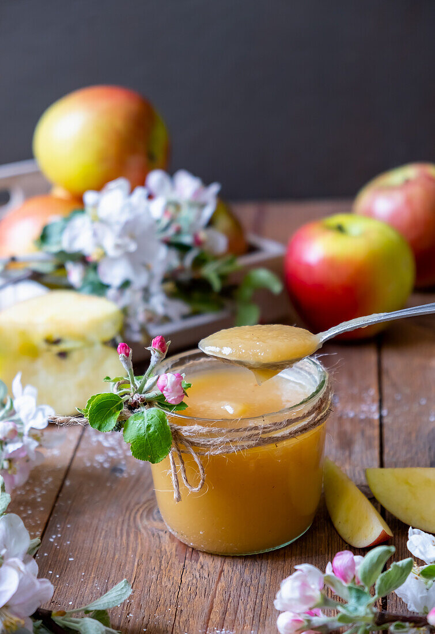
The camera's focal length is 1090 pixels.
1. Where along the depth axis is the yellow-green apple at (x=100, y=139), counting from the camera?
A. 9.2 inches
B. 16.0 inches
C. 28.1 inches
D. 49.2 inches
C
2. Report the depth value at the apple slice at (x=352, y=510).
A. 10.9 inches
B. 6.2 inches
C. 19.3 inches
C
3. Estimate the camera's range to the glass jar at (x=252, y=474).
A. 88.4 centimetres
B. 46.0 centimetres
B
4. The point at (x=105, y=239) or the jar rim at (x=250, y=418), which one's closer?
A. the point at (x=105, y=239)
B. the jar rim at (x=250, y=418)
B
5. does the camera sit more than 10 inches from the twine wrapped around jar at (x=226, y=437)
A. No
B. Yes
B
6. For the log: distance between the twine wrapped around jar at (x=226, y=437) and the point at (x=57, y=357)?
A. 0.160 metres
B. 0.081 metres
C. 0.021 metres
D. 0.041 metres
A
